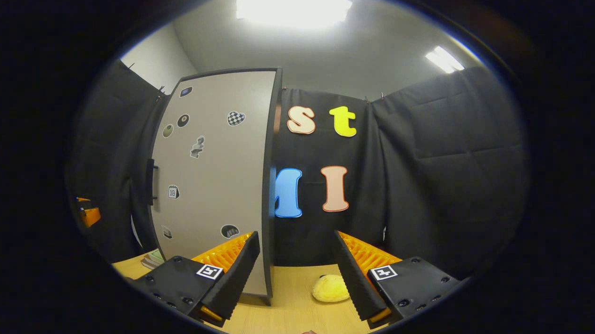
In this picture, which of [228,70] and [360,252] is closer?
[360,252]

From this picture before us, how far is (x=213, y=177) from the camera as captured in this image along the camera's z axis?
319 millimetres

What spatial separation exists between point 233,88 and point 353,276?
0.51 meters

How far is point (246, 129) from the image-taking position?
1.141ft

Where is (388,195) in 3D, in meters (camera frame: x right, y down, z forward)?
(0.556, 0.193, 0.790)

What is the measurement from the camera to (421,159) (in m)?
0.63

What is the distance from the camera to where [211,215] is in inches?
12.06

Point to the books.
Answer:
(152,257)

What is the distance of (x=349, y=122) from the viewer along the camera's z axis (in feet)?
3.13

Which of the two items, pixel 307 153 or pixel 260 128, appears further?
pixel 307 153

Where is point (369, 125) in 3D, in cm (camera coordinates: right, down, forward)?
(51.6, -34.1, 95.5)

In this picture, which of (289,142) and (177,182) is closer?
(177,182)

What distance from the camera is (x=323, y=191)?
0.87m

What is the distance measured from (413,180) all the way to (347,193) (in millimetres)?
432

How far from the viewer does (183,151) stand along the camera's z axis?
0.31 metres

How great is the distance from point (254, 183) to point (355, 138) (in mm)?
830

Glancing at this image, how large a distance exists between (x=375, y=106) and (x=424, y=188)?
0.78 meters

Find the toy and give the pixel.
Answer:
[330,287]

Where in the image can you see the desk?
[296,309]

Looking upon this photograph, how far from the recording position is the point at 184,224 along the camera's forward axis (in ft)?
0.94
